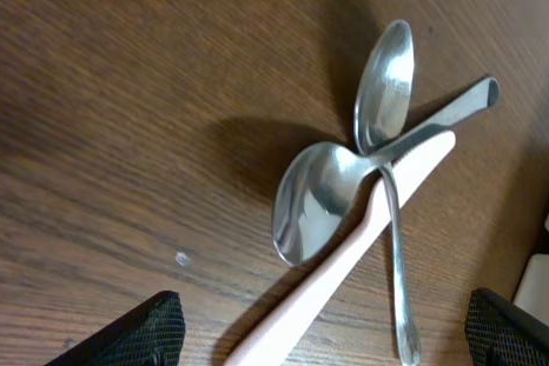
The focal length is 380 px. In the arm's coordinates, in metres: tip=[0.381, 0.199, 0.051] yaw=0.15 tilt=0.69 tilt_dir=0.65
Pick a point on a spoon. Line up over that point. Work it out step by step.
Spoon: at (382, 102)
Where the gripper would land: (225, 241)
Offset right in the picture: about 0.069 m
Offset up in the picture: about 0.054 m
Picture right, in the arm's axes = (cos(yaw), sin(yaw)) = (cos(0.15), sin(0.15)) = (0.989, 0.149)
Picture up, in the arm's axes = (-sin(yaw), cos(yaw)) = (-0.149, 0.989)
Move = offset right * picture right + offset up * picture up = 0.069 * (0.989, 0.149) + 0.054 * (-0.149, 0.989) = (0.060, 0.064) m
Target = tip + move = (0.381, 0.199) + (0.060, 0.064) = (0.441, 0.263) m
Length of the move = sqrt(0.060^2 + 0.064^2) = 0.088 m
Lined up before the move (within 0.02 m)? 0.088 >= 0.02, so no
